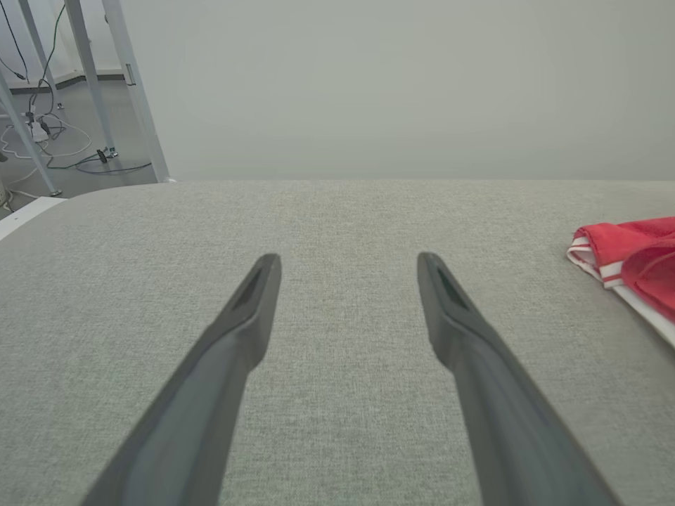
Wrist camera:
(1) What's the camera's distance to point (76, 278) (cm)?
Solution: roughly 27.6 cm
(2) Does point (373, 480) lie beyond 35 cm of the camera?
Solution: no
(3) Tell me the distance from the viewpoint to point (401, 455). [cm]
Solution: roughly 17.2 cm
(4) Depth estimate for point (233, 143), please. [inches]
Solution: roughly 25.3 in
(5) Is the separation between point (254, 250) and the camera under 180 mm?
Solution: no
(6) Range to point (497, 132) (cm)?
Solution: roughly 60.3 cm
